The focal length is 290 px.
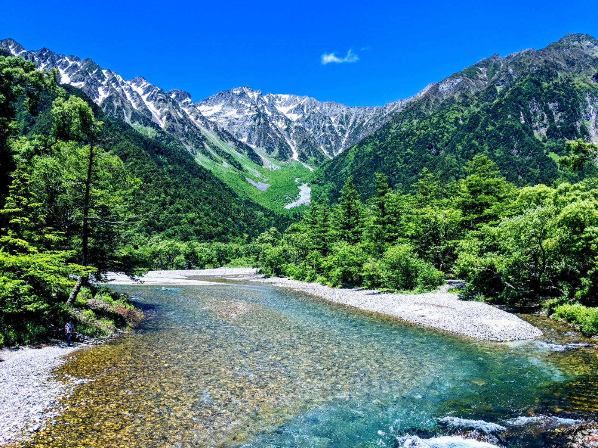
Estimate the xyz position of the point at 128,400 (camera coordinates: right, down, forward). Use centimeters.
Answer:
(-620, 641, 1062)

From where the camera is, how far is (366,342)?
18.6 meters

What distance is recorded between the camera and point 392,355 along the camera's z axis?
16.2m

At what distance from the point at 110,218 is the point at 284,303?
66.3 ft

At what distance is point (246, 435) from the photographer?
888 centimetres

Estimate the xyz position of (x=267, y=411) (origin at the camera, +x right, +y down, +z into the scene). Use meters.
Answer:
(-1.13, 6.67, 10.34)

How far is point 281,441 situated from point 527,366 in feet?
40.8

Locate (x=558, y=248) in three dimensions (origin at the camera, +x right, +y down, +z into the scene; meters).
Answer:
(20.16, 1.88, 22.72)

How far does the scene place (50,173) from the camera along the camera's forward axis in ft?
63.7

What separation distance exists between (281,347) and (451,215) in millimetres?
30655

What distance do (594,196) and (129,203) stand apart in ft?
119

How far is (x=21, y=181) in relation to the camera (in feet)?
64.3

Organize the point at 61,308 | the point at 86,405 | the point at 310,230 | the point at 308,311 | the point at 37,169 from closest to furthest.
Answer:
the point at 86,405 → the point at 61,308 → the point at 37,169 → the point at 308,311 → the point at 310,230

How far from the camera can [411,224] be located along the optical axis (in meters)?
40.4

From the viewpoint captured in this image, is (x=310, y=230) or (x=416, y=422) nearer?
(x=416, y=422)

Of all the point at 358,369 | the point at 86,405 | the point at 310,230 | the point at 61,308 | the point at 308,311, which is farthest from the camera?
the point at 310,230

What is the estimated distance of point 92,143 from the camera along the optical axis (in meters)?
19.2

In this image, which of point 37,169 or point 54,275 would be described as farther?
point 37,169

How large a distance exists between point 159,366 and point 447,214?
122 feet

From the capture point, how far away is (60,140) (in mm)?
29969

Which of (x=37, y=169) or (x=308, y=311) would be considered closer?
(x=37, y=169)

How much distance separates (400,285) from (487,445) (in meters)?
29.5

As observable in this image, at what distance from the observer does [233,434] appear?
8883 mm
